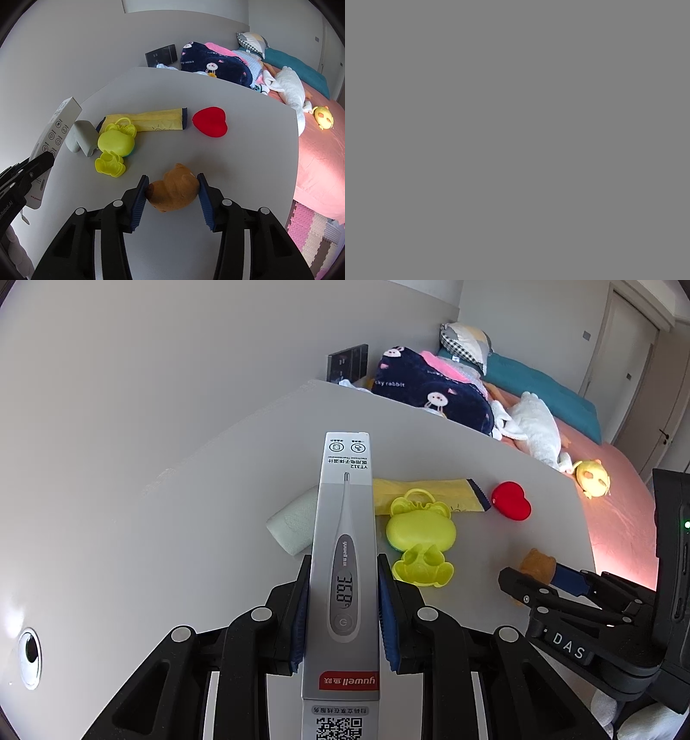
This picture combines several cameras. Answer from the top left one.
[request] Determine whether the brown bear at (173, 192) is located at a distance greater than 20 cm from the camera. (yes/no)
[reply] no
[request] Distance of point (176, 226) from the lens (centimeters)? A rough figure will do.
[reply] It's roughly 11 cm from the lens.
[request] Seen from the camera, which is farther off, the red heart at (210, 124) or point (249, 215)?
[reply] The red heart at (210, 124) is the farther one.
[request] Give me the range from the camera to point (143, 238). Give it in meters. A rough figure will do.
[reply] The depth is 0.11 m.
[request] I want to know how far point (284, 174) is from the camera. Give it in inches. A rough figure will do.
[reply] It's roughly 5 in from the lens.
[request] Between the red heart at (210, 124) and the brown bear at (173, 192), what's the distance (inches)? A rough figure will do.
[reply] Around 4 in, point to point.
